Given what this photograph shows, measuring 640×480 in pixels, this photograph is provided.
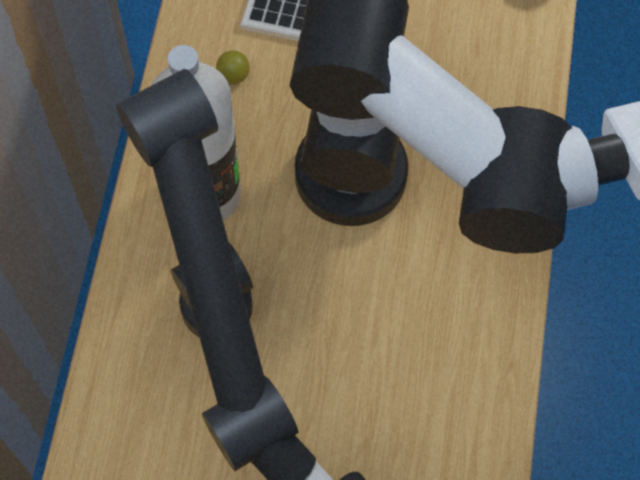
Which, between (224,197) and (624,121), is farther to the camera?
(224,197)

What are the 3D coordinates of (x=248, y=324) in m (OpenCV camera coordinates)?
(-0.066, 0.078, 1.186)

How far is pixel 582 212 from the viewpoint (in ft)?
8.127

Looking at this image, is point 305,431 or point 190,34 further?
point 190,34

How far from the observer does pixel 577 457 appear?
2284 mm

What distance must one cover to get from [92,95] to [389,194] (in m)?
0.909

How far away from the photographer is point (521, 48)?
5.439ft

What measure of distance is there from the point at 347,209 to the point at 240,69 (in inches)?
9.15

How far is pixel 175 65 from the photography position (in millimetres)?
1282

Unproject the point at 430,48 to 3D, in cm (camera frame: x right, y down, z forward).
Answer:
(14.3, -24.7, 165.7)

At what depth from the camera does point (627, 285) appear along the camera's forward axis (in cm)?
241.7

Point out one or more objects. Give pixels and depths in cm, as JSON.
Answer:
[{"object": "ball", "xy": [233, 66], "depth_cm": 159.6}]

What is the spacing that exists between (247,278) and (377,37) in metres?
0.312

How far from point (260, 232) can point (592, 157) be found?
0.448 metres

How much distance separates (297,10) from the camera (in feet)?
5.439

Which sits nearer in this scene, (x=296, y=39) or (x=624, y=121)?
(x=624, y=121)

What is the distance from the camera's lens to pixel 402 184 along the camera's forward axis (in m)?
1.541

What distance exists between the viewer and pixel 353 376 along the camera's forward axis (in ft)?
4.851
